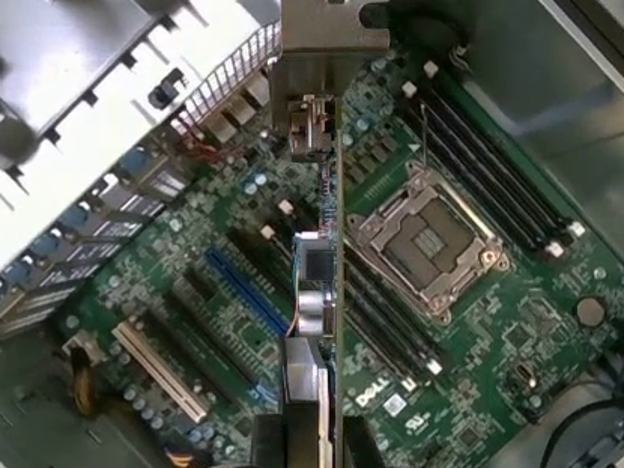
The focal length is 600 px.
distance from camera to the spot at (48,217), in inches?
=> about 10.2 inches
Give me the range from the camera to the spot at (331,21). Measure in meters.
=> about 0.140 meters
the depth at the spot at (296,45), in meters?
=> about 0.140 meters
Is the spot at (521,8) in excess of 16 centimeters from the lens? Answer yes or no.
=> yes
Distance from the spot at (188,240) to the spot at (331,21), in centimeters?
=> about 28.8 centimeters
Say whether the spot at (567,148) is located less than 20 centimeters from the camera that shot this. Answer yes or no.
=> no
